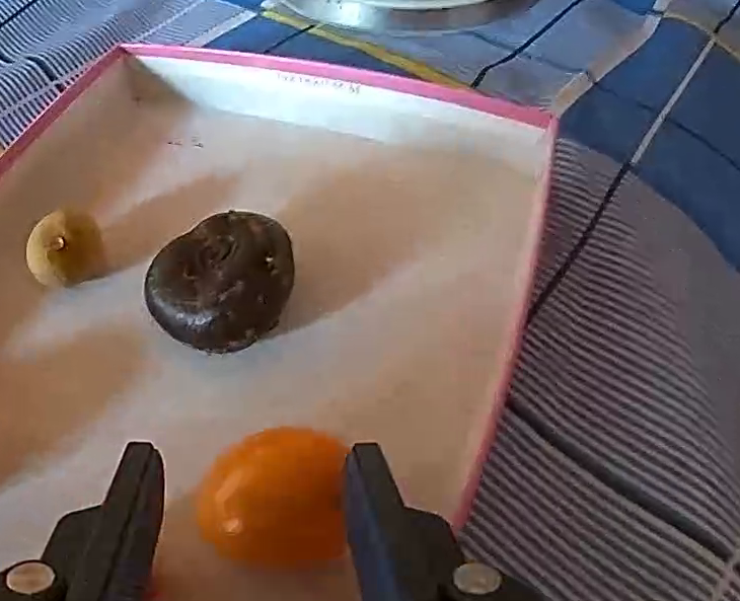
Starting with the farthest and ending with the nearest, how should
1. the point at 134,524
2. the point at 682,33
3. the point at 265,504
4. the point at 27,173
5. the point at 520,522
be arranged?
the point at 682,33 → the point at 27,173 → the point at 520,522 → the point at 265,504 → the point at 134,524

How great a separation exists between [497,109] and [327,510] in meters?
0.146

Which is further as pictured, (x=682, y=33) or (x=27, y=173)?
(x=682, y=33)

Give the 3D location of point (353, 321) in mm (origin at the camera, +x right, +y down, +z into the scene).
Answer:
(-5, 7, 191)

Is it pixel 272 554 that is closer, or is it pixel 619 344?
pixel 272 554

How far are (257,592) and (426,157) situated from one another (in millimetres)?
161

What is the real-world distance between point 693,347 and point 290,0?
0.867ft

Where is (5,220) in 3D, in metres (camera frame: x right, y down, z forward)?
(-0.137, -0.031, 0.206)

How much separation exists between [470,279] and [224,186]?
0.320ft

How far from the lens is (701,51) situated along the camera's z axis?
0.284m

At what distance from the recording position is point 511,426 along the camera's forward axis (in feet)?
0.570

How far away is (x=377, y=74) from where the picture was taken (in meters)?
0.222

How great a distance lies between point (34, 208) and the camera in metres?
0.216

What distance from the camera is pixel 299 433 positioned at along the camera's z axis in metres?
0.142

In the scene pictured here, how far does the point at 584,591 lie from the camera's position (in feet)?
0.476

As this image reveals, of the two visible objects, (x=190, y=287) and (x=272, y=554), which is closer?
(x=272, y=554)

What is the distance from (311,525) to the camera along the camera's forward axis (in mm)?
132

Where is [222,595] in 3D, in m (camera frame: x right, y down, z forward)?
(-0.035, 0.076, 0.143)

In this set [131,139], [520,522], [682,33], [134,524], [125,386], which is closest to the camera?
[134,524]

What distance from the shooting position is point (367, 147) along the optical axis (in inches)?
9.28

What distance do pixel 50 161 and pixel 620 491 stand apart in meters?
0.234

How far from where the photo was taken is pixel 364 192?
22.3 centimetres

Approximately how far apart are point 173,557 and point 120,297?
0.091m
